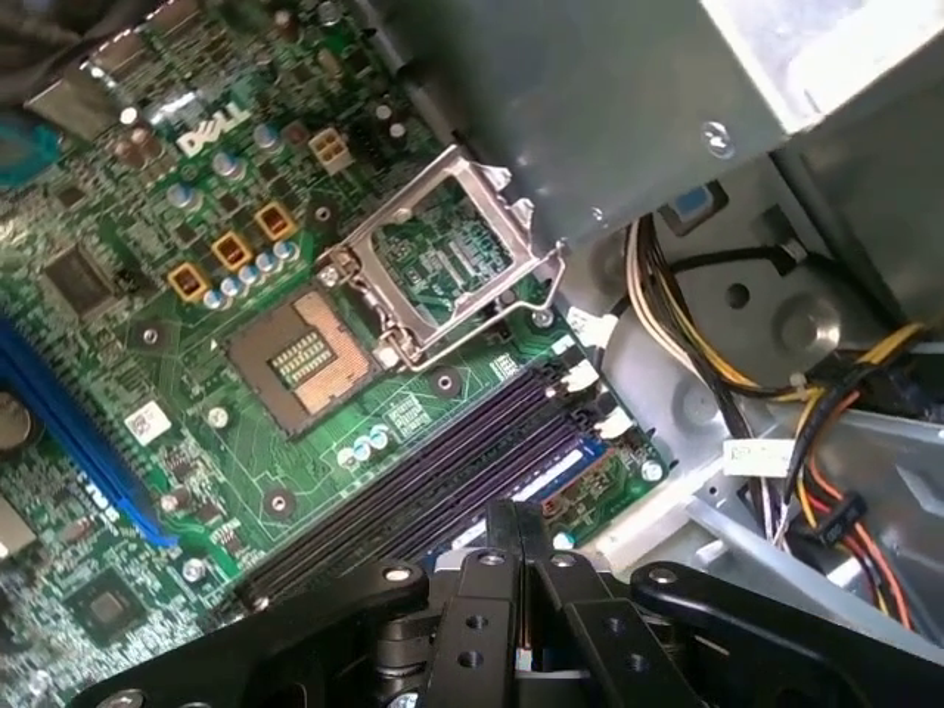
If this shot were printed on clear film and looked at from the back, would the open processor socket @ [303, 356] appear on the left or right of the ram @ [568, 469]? Right.
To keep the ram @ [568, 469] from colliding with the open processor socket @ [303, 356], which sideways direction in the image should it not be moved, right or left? Left.
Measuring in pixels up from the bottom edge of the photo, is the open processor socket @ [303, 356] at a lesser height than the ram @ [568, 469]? No.
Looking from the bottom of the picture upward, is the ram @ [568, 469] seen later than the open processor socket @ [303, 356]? No.
